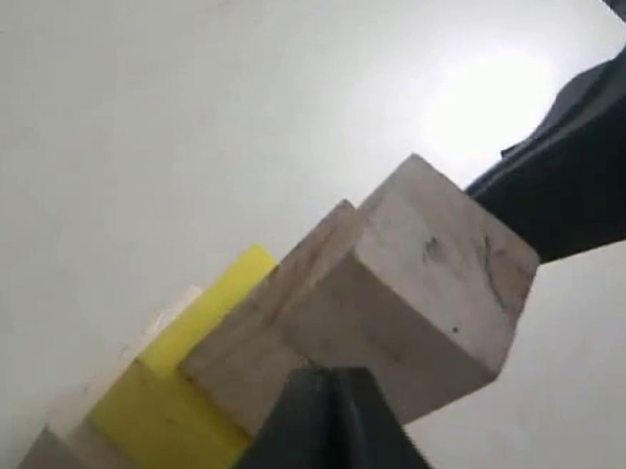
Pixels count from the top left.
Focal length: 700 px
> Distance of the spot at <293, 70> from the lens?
489 mm
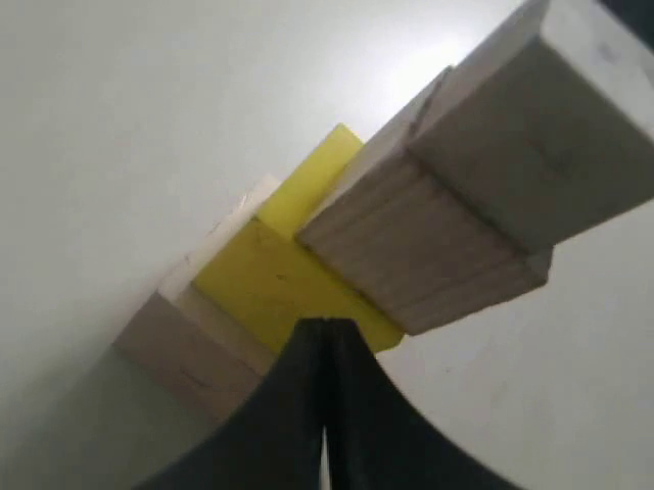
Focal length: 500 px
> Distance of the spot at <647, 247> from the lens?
561 mm
